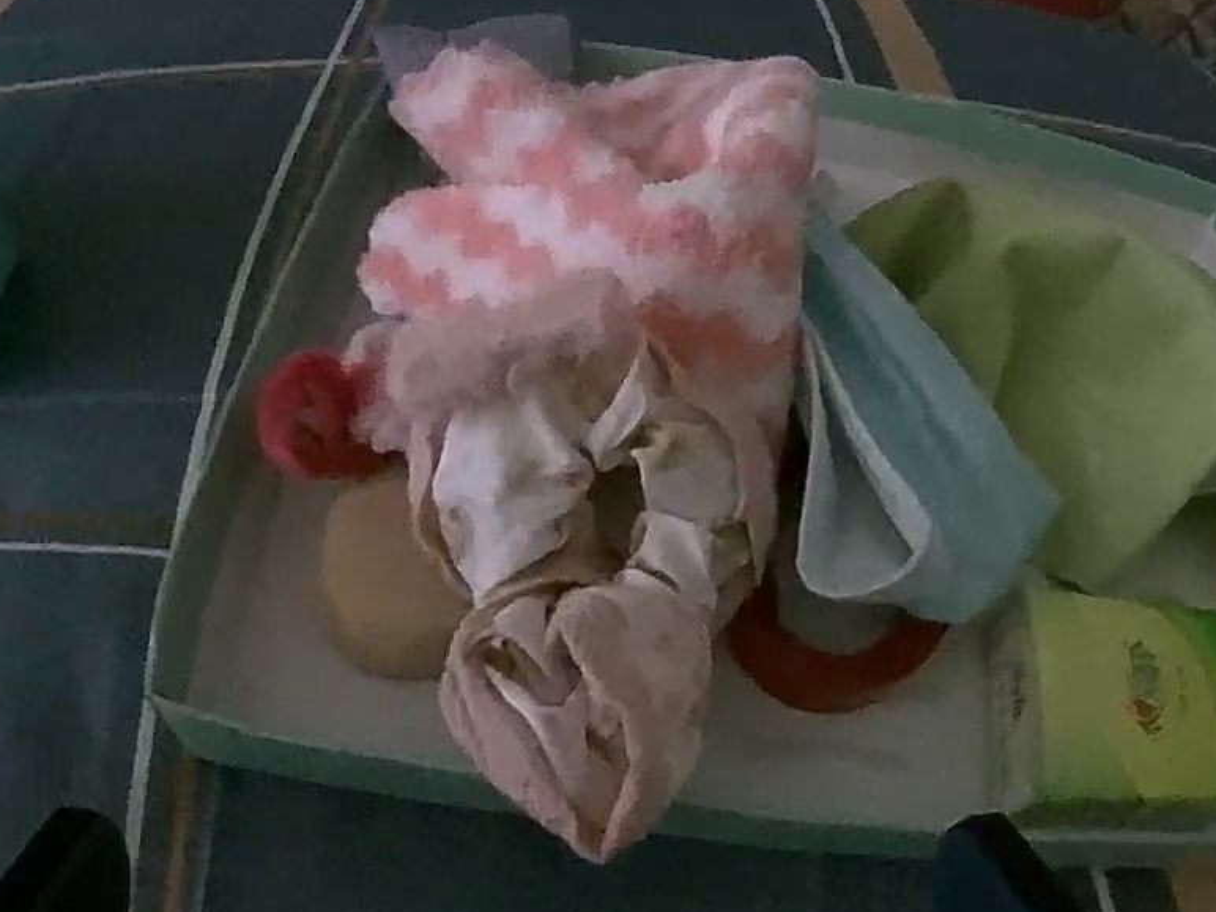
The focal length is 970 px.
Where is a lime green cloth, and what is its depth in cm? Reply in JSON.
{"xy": [1120, 364], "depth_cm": 19.5}
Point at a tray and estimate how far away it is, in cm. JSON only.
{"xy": [254, 684], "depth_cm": 19.3}
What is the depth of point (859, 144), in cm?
29.0
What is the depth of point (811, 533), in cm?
16.7
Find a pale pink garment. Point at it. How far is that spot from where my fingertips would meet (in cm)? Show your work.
Where the fingertips would meet: pixel (523, 801), depth ≈ 12.9 cm
Pale pink garment: pixel (586, 306), depth ≈ 15.8 cm
Forward = object depth - fingertip depth = 15.8 - 12.9 = 2.9 cm
Right of the fingertips ≈ 1.1 cm
Down from the fingertips ≈ -7.4 cm
Straight-line distance = √(forward² + right² + down²) = √(2.9² + 1.1² + (-7.4)²) = 8.0 cm
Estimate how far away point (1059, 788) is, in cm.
16.0
